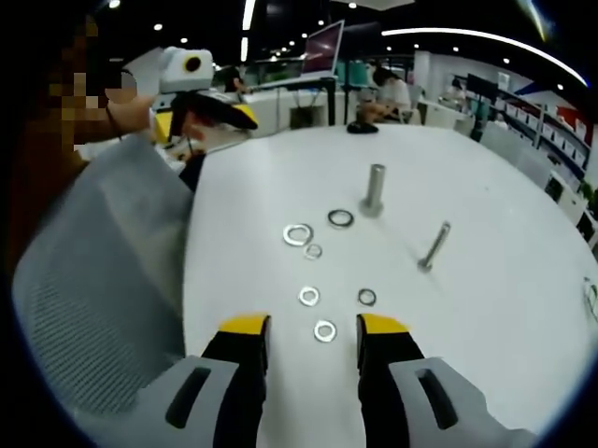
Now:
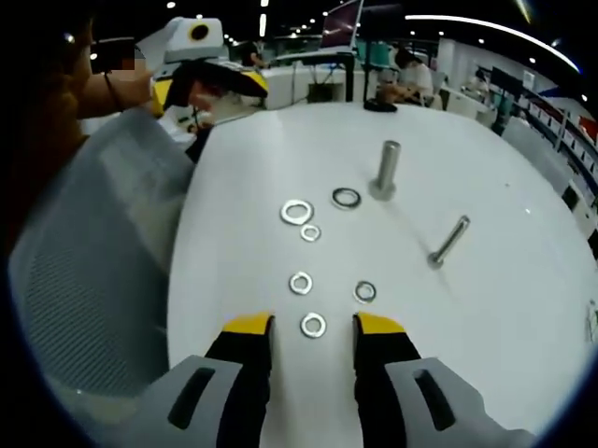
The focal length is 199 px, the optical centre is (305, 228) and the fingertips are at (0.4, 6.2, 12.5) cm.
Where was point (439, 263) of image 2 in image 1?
[428, 267]
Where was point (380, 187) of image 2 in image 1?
[370, 205]
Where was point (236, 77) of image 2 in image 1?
[228, 109]
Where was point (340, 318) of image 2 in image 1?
[347, 323]
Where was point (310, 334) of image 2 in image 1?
[322, 339]
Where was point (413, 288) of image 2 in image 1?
[408, 291]
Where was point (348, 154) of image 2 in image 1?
[337, 178]
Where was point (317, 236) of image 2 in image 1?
[318, 254]
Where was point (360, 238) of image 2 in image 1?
[356, 252]
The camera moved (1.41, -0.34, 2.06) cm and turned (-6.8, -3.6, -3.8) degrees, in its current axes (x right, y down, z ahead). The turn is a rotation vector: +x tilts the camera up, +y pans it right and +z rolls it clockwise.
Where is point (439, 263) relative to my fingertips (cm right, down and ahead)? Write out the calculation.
Same point in image 1: (428, 267)
Lens distortion: too large to triangulate
Estimated depth ≈ 15.2 cm
Right of the camera ≈ 12.5 cm
Down from the camera ≈ 3.3 cm
Offset = (right, down, depth) − fingertips = (12.5, 3.3, 15.2) − (0.4, 6.2, 12.5) = (12.1, -2.9, 2.7) cm
Between the fingers? no
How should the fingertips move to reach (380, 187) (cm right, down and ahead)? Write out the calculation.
Same point in image 1: (370, 205)
Lens distortion: small
With the camera's turn undone = (370, 205) rotated by (6.8, 3.6, 3.8) degrees = (388, 185)
Disparity in x = 388 − 380 = 8 px, too small to triangulate
Estimated depth ≈ 20.6 cm
Right of the camera ≈ 8.4 cm
Down from the camera ≈ -4.5 cm
Offset = (right, down, depth) − fingertips = (8.4, -4.5, 20.6) − (0.4, 6.2, 12.5) = (8.0, -10.7, 8.1) cm
Between the fingers? no
